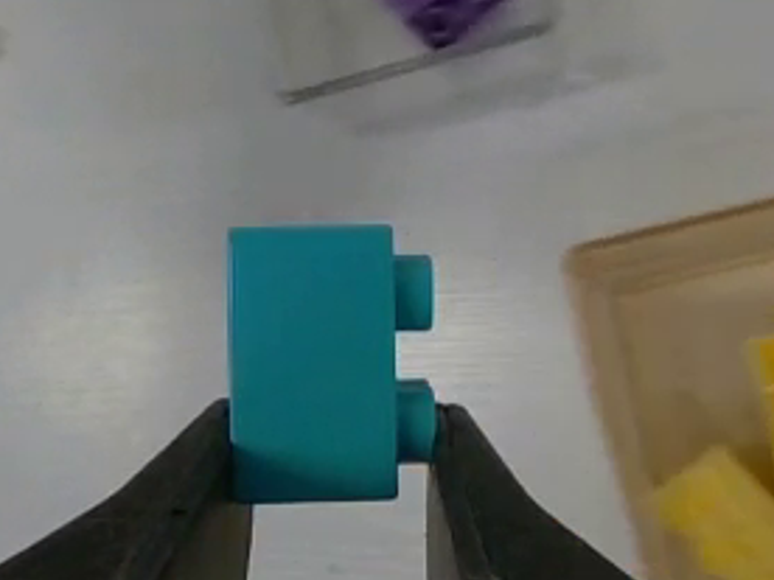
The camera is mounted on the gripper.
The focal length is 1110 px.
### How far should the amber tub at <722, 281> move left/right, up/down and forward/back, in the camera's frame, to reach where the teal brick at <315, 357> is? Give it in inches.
left: 4.3; down: 0.4; back: 7.7

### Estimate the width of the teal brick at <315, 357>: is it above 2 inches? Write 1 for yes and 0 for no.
0

